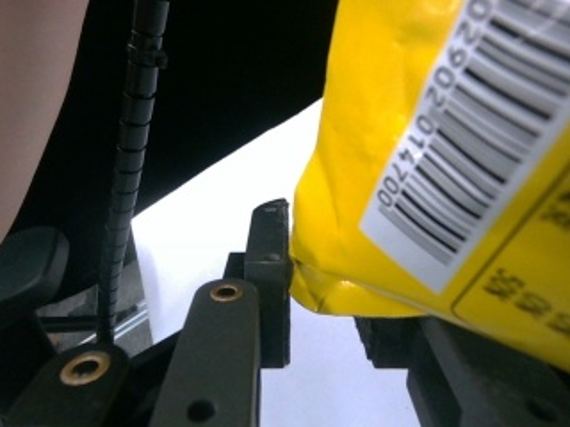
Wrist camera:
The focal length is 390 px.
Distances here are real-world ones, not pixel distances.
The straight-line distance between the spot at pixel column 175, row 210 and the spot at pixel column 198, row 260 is 9 centimeters.
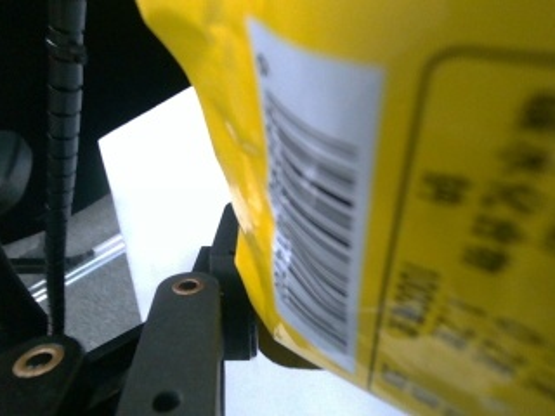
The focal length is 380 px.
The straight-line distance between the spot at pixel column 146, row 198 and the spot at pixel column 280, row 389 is 19 centimeters.
